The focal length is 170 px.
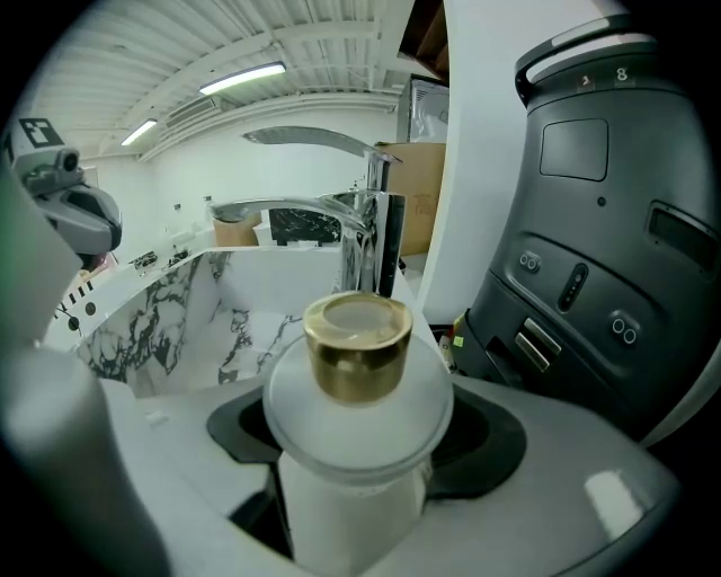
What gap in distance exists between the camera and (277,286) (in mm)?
357

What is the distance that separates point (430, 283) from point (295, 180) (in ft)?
10.06

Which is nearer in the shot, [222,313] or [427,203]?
[222,313]

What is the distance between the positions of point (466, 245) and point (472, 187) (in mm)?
203

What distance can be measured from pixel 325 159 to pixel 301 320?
10.033 ft

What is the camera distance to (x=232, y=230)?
2302mm

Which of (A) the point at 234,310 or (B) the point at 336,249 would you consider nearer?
(B) the point at 336,249

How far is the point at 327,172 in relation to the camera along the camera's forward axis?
2.54 m

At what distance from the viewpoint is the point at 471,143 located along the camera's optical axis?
38.8cm

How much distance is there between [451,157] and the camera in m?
0.45

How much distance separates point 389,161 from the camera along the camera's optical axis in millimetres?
90

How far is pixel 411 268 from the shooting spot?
3.432ft

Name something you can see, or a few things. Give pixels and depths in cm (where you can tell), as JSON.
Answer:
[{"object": "bottle", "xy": [358, 371]}, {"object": "dark grey machine", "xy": [597, 224]}, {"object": "chrome faucet", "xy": [366, 243], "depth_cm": 10.6}]

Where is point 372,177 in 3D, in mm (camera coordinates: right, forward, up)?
(7, 96, 70)

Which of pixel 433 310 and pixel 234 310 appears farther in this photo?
pixel 433 310

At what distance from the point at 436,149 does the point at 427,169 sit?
0.302ft

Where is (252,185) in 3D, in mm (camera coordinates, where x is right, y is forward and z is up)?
(-2057, 2630, 1944)

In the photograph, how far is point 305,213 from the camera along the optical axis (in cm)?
69.8
